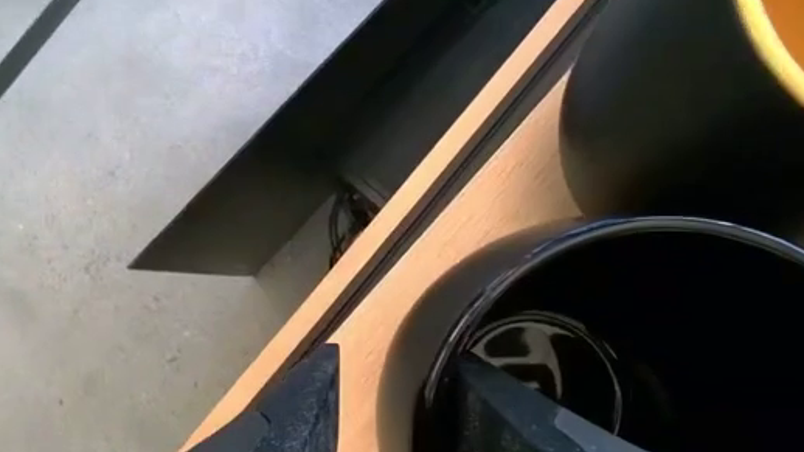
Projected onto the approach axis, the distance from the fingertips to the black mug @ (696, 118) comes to one inch.
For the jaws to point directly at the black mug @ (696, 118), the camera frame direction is up.
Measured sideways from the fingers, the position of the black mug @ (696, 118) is three inches to the right.
